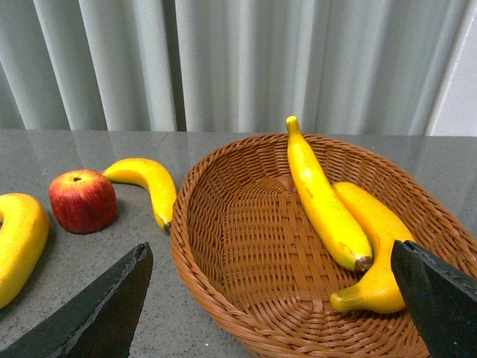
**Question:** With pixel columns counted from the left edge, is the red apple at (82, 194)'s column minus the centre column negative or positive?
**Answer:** Negative.

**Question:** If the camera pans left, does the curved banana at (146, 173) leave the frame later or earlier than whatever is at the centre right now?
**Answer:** Later.

